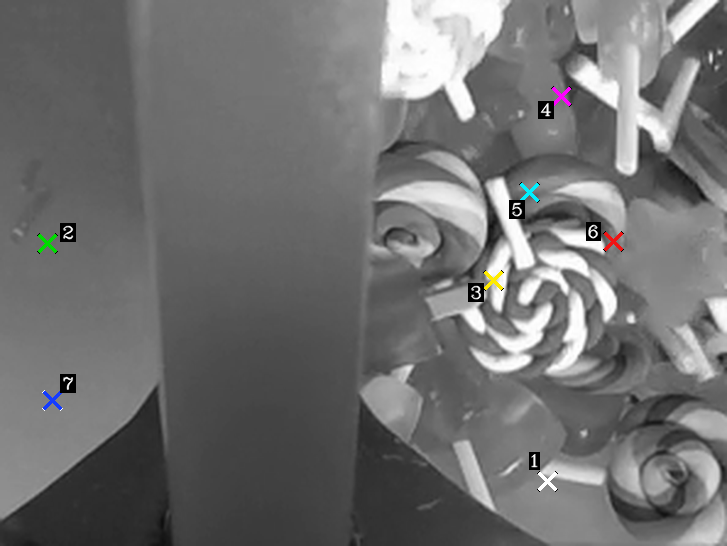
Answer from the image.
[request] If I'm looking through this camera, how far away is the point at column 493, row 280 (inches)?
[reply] 6.2 inches
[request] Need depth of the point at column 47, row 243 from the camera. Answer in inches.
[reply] 8.1 inches
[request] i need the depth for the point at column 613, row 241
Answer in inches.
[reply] 6.5 inches
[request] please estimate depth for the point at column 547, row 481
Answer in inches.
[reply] 7.1 inches
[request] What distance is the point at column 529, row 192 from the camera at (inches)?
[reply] 6.3 inches
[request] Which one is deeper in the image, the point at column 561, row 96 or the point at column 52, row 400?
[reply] the point at column 52, row 400
